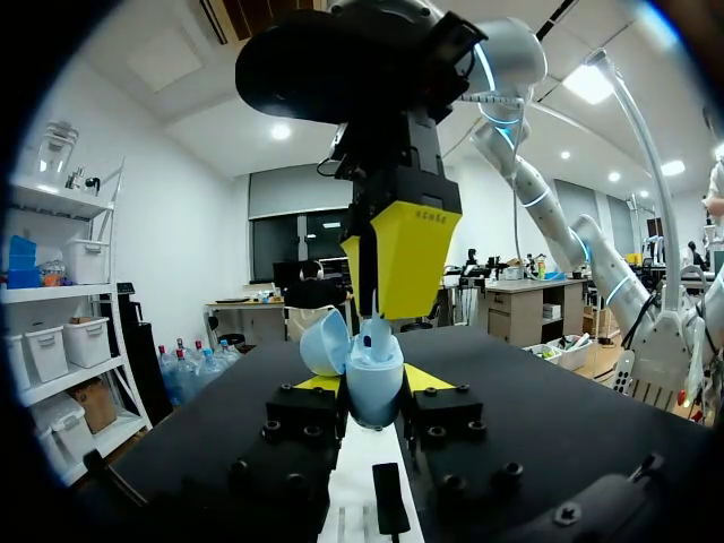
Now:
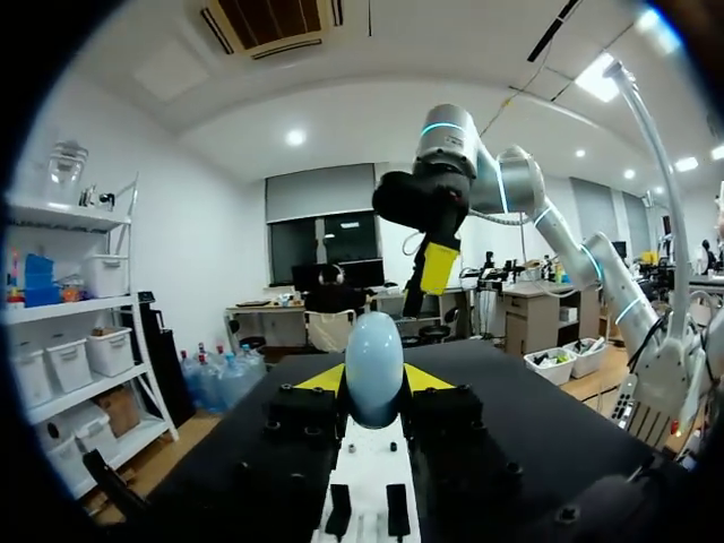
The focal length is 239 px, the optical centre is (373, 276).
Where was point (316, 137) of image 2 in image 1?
[301, 132]
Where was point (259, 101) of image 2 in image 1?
hidden
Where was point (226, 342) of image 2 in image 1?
[205, 338]
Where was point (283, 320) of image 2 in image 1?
[262, 317]
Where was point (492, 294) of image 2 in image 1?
[474, 292]
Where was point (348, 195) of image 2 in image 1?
[331, 192]
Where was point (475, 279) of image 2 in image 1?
[457, 277]
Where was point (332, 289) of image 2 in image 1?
[312, 285]
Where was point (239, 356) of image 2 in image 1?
[217, 352]
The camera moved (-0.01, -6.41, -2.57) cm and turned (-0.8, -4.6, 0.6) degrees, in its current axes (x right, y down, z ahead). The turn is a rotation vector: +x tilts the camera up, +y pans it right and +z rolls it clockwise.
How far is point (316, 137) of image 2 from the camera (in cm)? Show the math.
In image 1: (301, 132)
Lens distortion: too large to triangulate
Depth ≈ 217.0 cm
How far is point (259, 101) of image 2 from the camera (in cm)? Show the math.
In image 1: hidden, so can't triangulate
Depth ≈ 139.4 cm
